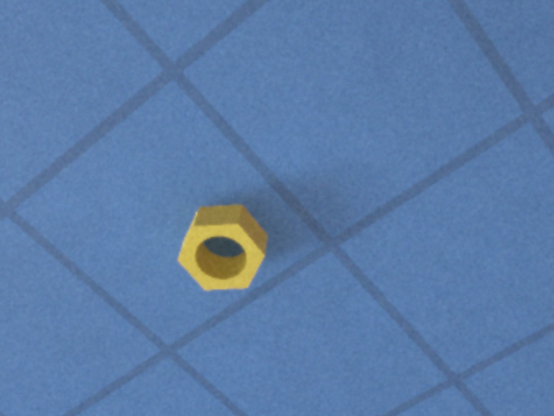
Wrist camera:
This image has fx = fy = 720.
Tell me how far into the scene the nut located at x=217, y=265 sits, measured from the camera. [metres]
approximately 0.158 metres
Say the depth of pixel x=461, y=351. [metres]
approximately 0.170 metres
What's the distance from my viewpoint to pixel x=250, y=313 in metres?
approximately 0.168 metres
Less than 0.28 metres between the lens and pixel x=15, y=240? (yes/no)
yes
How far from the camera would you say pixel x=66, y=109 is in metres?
approximately 0.146 metres
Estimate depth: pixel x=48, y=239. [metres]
approximately 0.162 metres
